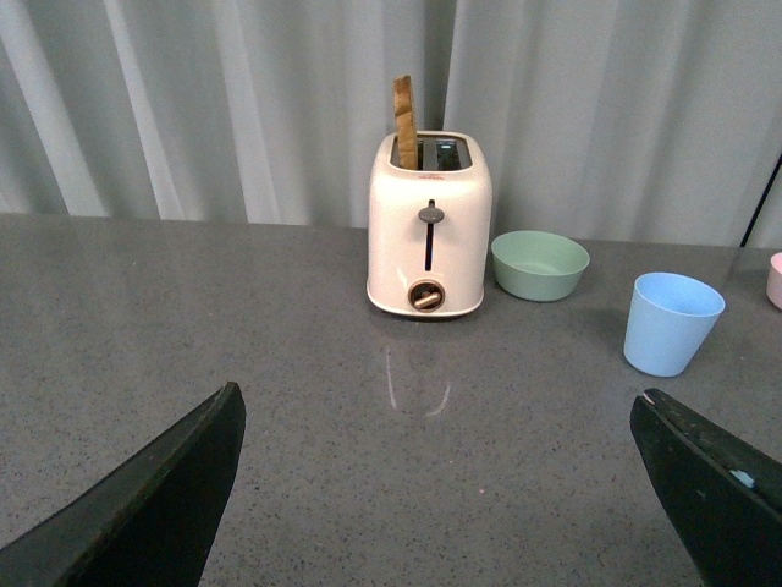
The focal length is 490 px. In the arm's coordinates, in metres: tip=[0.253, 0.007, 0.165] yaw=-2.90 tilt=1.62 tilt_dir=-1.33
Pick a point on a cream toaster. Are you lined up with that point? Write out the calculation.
Cream toaster: at (429, 224)
Where the gripper would land if lowered straight down: below the picture
Gap right in the picture ≈ 0.032 m
Gap up in the picture ≈ 0.378 m
Picture right, in the arm's axes = (cos(yaw), sin(yaw)) = (cos(-2.90), sin(-2.90)) = (-0.971, -0.239)
Picture up, in the arm's axes = (-sin(yaw), cos(yaw)) = (0.239, -0.971)
Move = gap right × picture right + gap up × picture up = 0.032 × (-0.971, -0.239) + 0.378 × (0.239, -0.971) = (0.059, -0.375) m
New position = tip + move = (0.253, 0.007) + (0.059, -0.375) = (0.312, -0.368) m
Length of the move = √(0.059² + (-0.375)²) = 0.380 m
Lined up (within 0.02 m)? 0.380 ≥ 0.02, so no
